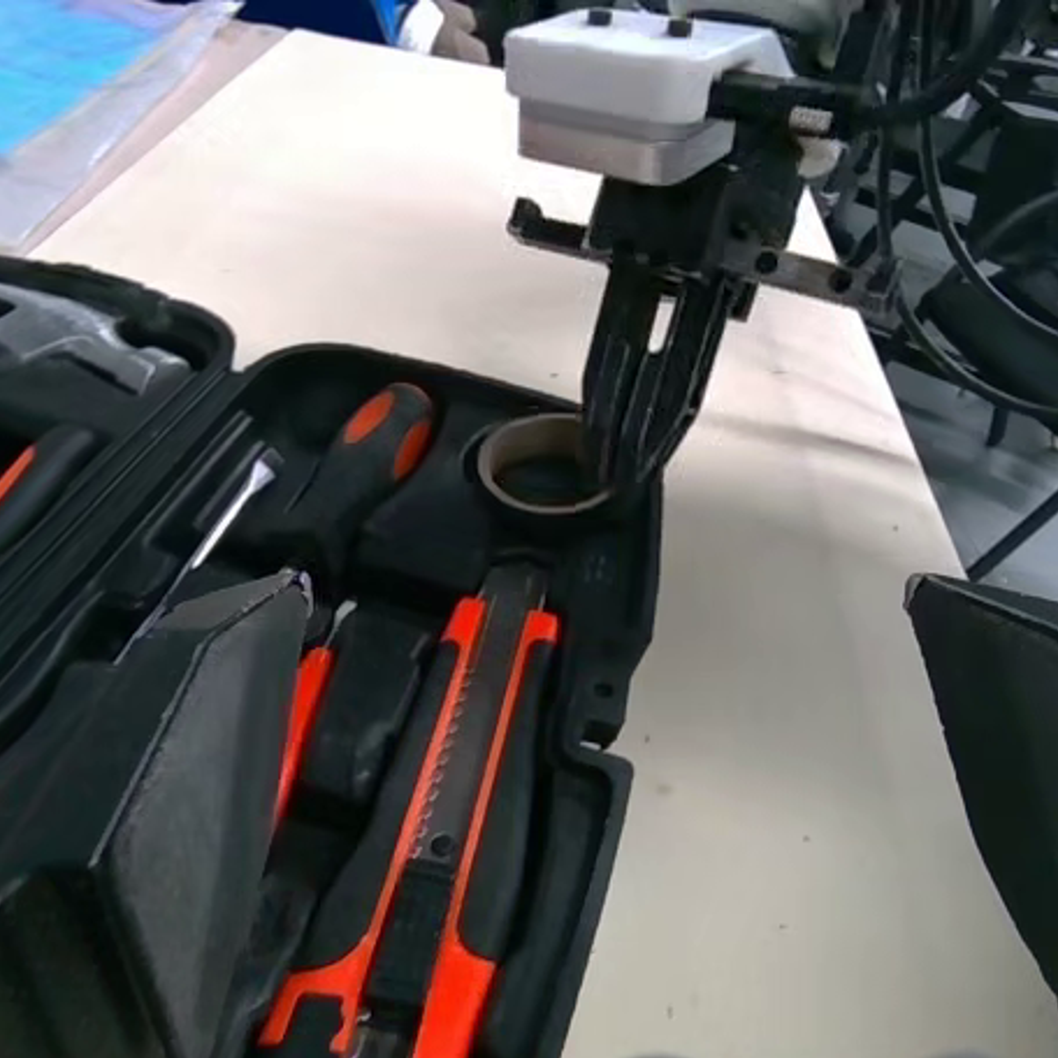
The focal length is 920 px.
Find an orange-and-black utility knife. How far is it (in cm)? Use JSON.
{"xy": [386, 987], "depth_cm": 16.4}
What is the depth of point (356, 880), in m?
0.181
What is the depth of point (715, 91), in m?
0.192
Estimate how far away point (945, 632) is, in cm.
9.6
